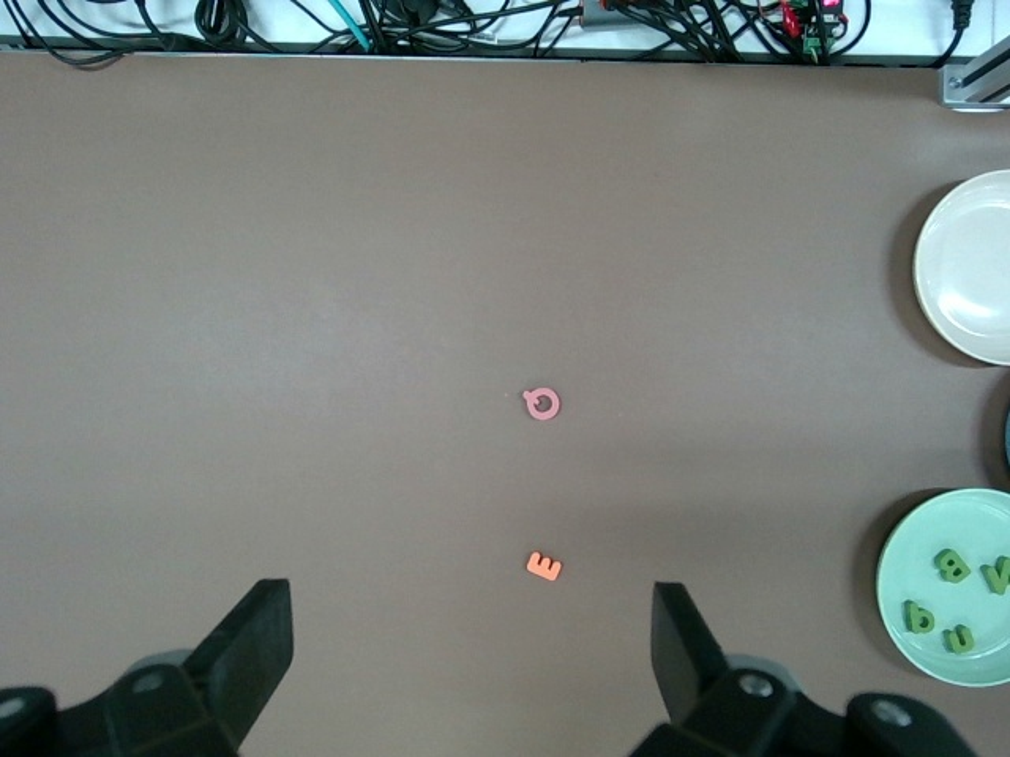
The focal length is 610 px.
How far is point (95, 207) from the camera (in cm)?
63.0
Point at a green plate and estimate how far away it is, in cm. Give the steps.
Location: (939, 518)
Opposite edges: (942, 494), (942, 680)
Span in the image = 680 - 494 = 186 px
Physical span ≈ 18.6 cm
Distance = focal length * physical span / span in the image = 610 * 18.6 / 186 = 61.0 cm
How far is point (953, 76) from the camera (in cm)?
63.2
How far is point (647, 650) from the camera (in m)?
0.632
